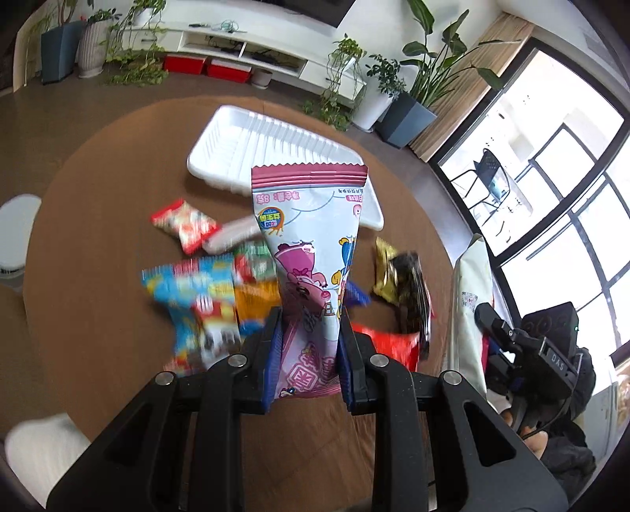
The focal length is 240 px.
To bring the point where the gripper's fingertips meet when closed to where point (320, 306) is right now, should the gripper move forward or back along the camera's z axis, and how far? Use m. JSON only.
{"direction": "back", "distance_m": 0.036}

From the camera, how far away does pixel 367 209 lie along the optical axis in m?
0.36

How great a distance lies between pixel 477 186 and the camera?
6.831ft

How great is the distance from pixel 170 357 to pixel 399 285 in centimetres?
26.5

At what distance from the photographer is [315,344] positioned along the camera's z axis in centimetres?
9.8

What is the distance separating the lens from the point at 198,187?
0.26 m

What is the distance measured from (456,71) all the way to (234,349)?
2.54 m

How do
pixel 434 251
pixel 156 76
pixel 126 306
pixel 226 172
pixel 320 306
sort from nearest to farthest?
pixel 320 306, pixel 126 306, pixel 226 172, pixel 434 251, pixel 156 76

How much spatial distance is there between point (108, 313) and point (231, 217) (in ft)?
0.54

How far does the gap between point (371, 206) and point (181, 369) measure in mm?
329

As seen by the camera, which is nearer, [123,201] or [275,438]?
[275,438]

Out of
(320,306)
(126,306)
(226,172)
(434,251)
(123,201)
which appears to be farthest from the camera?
(434,251)

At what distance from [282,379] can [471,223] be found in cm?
260.0

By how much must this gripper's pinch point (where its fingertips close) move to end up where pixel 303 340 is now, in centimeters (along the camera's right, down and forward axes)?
(-0.1, 0.4, -2.8)

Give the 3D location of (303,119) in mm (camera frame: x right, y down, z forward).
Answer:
(-8, -303, 495)

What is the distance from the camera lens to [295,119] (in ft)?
1.56

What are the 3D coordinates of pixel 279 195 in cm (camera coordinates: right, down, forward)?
(-1.2, -2.5, 10.3)

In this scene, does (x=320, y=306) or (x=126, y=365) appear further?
(x=126, y=365)

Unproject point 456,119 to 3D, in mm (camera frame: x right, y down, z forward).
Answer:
(1489, -1332, 1820)

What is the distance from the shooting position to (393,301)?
0.944 feet

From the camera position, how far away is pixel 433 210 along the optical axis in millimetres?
1754

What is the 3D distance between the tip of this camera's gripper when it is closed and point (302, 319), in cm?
2.9

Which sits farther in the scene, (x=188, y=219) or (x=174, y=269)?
(x=188, y=219)

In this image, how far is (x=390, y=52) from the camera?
1480 millimetres

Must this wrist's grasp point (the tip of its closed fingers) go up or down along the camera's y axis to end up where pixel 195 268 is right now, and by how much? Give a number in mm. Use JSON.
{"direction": "up", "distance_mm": 23}

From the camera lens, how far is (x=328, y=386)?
99mm

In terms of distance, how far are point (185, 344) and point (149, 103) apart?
4.902 ft
